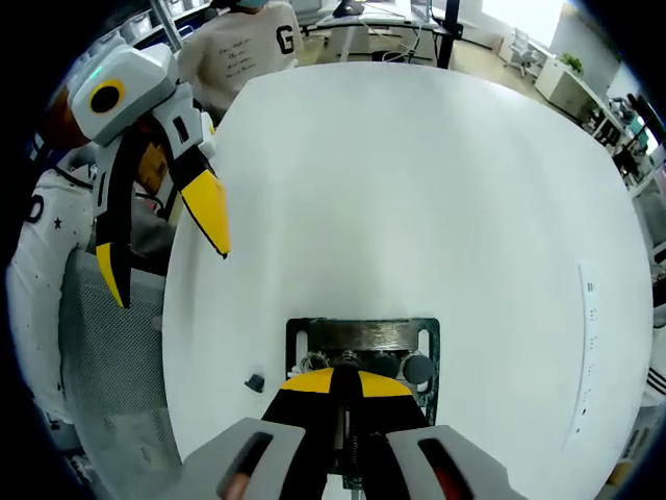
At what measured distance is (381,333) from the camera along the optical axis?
0.15 metres

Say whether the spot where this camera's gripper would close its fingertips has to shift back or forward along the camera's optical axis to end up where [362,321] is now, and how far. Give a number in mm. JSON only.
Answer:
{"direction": "forward", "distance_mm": 34}

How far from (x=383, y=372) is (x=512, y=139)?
0.40m

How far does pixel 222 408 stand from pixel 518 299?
13.65 inches

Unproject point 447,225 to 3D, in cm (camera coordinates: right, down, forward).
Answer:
(11.0, -4.0, 21.1)

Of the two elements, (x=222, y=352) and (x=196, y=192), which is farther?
(x=222, y=352)

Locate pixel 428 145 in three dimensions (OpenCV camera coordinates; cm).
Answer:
(11.1, -15.4, 24.2)

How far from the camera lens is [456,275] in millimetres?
197

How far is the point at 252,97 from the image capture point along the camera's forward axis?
0.31 metres

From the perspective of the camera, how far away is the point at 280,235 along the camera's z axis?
0.22m

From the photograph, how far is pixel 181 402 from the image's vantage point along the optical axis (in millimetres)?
180

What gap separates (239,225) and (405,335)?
0.679 feet

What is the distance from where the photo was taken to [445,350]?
17.9 cm

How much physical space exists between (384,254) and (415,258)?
0.101ft

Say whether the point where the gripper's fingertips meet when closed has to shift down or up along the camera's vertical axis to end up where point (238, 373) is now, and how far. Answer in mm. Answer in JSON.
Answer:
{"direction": "down", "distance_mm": 50}

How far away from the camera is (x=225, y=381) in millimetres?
186

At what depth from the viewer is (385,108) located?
26.8 cm

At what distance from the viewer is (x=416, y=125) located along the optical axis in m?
0.25

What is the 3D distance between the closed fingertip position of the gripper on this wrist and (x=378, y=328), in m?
0.04

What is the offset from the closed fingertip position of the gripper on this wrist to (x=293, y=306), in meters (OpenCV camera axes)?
(-0.050, -0.021, 0.077)

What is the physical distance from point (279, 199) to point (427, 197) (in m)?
0.17

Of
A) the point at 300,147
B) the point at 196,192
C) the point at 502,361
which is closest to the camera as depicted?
the point at 196,192

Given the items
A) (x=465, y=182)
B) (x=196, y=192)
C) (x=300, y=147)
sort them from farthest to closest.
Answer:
(x=300, y=147), (x=465, y=182), (x=196, y=192)

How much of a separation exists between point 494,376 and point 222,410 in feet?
0.96

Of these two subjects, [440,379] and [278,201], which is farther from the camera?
[278,201]

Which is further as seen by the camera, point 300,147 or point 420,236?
point 300,147

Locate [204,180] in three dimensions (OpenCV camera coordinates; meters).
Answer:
(-0.078, -0.047, 0.100)
